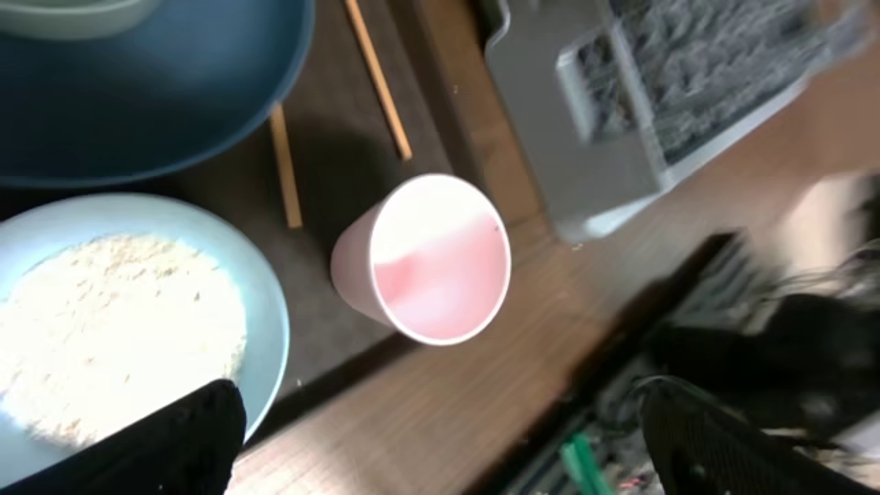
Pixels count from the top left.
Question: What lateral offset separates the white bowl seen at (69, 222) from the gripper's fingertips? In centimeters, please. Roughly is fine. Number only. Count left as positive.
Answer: +14

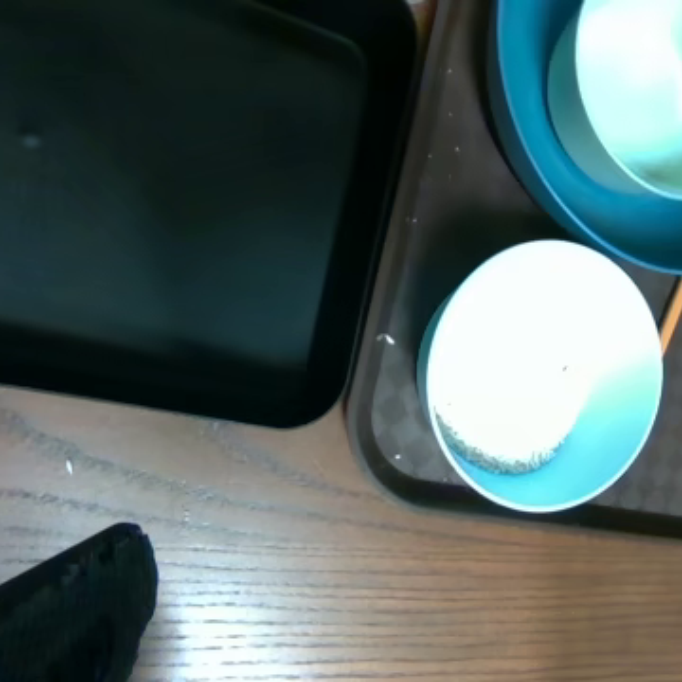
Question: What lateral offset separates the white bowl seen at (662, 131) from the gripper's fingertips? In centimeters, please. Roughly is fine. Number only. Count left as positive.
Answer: -12

